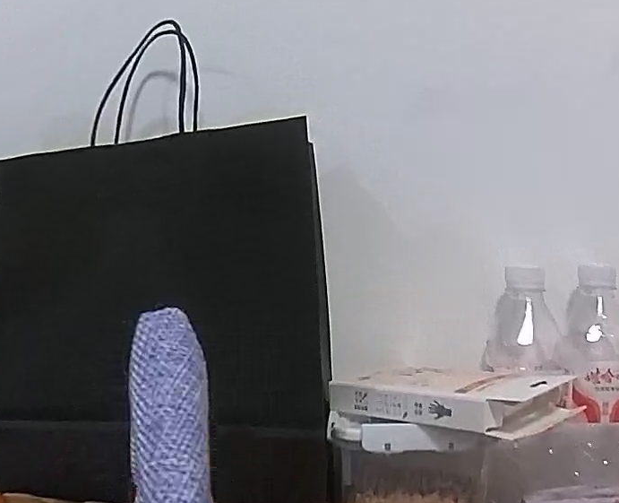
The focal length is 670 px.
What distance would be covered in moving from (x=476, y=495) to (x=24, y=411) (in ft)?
1.08

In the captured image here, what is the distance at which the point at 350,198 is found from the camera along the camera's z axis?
0.54 m

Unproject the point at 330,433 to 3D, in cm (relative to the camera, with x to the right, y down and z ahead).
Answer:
(1.6, 11.8, 42.6)

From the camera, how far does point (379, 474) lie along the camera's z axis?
0.43m

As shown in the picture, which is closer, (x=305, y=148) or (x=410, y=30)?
(x=305, y=148)

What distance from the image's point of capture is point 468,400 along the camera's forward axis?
1.276 feet

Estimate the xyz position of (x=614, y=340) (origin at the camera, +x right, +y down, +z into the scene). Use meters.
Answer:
(0.247, 0.060, 0.492)

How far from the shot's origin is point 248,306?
16.81 inches

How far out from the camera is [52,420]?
0.44 metres

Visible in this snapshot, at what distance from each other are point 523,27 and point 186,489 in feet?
1.72

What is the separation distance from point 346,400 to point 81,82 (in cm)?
35.8

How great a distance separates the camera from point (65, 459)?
43.8cm

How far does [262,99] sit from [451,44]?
0.17 m

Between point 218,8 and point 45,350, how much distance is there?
32.3 centimetres

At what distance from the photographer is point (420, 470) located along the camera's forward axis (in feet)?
1.41

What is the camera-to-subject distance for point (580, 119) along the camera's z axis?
524 millimetres

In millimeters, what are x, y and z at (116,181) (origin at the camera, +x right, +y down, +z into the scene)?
(-132, -51, 448)

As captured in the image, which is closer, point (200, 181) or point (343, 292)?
point (200, 181)

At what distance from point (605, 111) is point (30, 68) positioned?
508mm

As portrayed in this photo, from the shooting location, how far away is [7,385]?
1.468ft

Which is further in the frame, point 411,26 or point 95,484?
point 411,26
